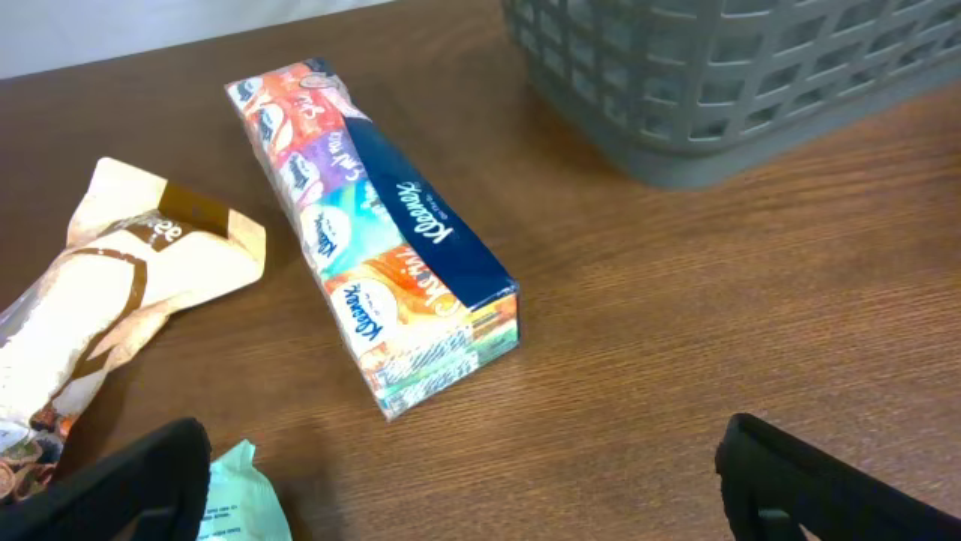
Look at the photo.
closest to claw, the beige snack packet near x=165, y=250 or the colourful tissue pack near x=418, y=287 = The colourful tissue pack
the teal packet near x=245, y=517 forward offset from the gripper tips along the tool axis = 0.05 m
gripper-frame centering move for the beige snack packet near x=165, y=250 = Left by 0.18 m; down by 0.04 m
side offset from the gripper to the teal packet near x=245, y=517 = Left by 0.09 m
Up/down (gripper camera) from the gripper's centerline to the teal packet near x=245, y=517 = Down
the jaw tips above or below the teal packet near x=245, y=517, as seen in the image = Above
